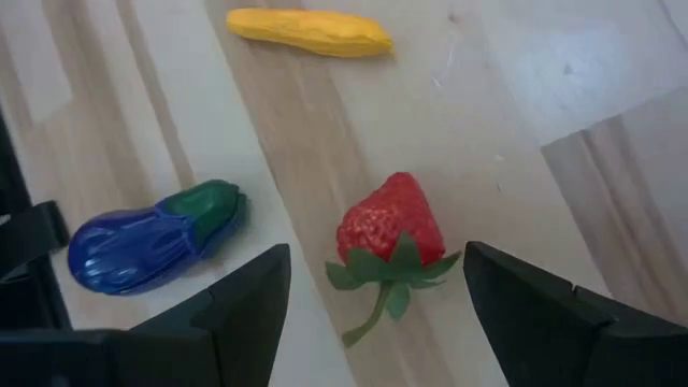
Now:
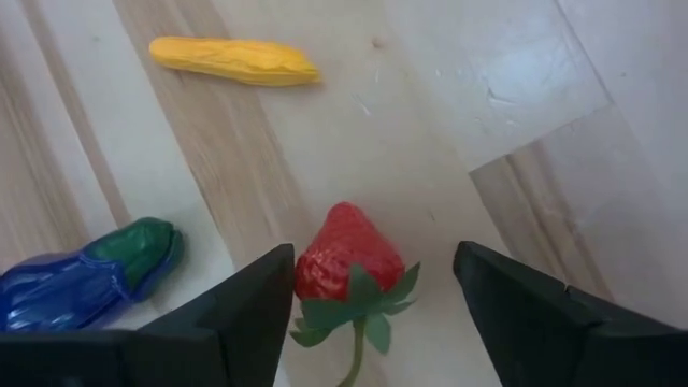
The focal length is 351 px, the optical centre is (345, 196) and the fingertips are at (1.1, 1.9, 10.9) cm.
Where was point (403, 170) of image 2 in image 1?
[471, 142]
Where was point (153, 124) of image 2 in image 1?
[223, 91]
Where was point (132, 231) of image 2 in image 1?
[201, 192]
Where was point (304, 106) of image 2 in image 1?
[375, 78]
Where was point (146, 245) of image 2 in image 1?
[214, 206]
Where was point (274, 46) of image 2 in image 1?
[352, 17]
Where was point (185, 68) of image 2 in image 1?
[261, 38]
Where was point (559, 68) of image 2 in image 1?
[646, 45]
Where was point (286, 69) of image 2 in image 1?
[366, 38]
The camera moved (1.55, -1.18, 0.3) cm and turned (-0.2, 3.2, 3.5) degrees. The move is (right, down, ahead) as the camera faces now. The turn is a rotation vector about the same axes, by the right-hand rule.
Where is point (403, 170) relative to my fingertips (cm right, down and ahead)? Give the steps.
In image 1: (471, 142)
Lens distortion: small
Corrected for the turn = (471, 142) rotated by (0.2, -3.2, -3.5) degrees = (446, 135)
Parallax in x = 446 - 403 = 43 px
Pixels from centre = 446 - 345 = 101 px
Depth = (focal length * move right - pixels from centre * move ahead) / parallax = (351 * 1.55 - 101 * 0.3) / 43 = (544.05 - 30.3) / 43 = 513.75 / 43 = 11.9 cm
Right of the camera = (x - centre x) * depth / focal length = (403 - 345) * 11.9 / 351 = 2.0 cm
Down from the camera = (y - centre y) * depth / focal length = (170 - 196) * 11.9 / 351 = -0.9 cm
Offset = (right, down, depth) - fingertips = (2.0, -0.9, 11.9) - (1.1, 1.9, 10.9) = (0.9, -2.8, 1.0) cm
Would closing now pinch that exact spot? no
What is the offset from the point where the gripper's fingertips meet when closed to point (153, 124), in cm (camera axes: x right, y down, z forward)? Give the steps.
In image 1: (223, 91)
Lens distortion: small
Corrected for the turn = (223, 91) rotated by (0.2, -3.2, -3.5) degrees = (194, 96)
Parallax in x = 194 - 153 = 41 px
Pixels from centre = 194 - 345 = -151 px
Depth = (focal length * move right - pixels from centre * move ahead) / parallax = (351 * 1.55 - (-151) * 0.3) / 41 = (544.05 - (-45.3)) / 41 = 589.35 / 41 = 14.4 cm
Right of the camera = (x - centre x) * depth / focal length = (153 - 345) * 14.4 / 351 = -7.9 cm
Down from the camera = (y - centre y) * depth / focal length = (124 - 196) * 14.4 / 351 = -3.0 cm
Offset = (right, down, depth) - fingertips = (-7.9, -3.0, 14.4) - (1.1, 1.9, 10.9) = (-9.0, -4.9, 3.5) cm
Would closing now pinch that exact spot? no
